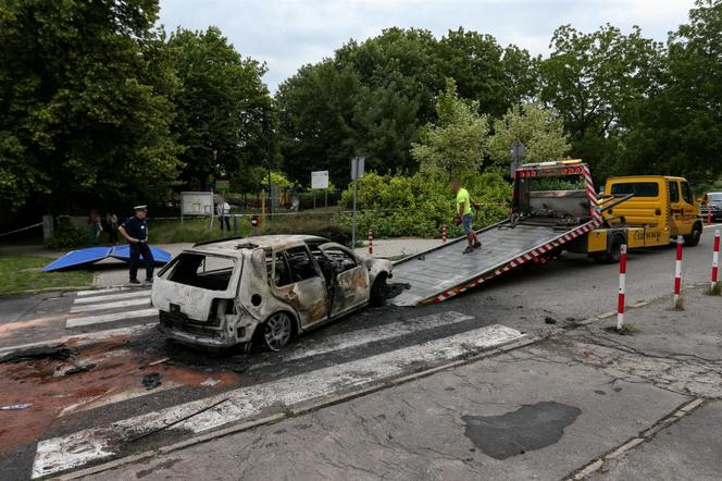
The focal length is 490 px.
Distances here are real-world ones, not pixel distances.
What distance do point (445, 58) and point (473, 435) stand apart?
151ft

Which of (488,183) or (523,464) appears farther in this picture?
(488,183)

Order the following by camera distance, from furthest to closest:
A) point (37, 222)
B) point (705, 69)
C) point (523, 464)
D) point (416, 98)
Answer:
point (416, 98) → point (705, 69) → point (37, 222) → point (523, 464)

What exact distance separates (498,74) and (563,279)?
39381mm

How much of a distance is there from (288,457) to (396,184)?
18.6 m

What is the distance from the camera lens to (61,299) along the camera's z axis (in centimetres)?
983

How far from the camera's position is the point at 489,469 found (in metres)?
3.55

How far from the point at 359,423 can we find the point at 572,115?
45.6 metres

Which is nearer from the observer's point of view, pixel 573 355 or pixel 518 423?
pixel 518 423

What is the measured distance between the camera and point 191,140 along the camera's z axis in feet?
96.9

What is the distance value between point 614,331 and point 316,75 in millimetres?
35006

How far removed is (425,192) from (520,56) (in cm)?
3116

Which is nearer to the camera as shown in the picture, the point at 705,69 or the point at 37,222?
the point at 37,222

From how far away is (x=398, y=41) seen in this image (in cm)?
4259

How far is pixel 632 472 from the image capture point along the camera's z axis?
3508 millimetres

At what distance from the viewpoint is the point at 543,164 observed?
39.6 ft

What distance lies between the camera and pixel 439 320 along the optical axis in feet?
24.8

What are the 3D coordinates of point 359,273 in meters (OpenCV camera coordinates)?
(-0.03, 0.53, 7.76)

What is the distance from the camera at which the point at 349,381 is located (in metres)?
5.27

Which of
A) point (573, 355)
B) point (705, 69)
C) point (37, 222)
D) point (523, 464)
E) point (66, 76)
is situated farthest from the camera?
point (705, 69)

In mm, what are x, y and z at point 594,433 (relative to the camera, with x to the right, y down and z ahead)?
(1955, 1617, 4074)

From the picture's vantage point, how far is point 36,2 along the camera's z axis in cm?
1609

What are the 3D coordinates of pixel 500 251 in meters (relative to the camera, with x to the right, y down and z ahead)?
(3.04, 0.25, 10.59)
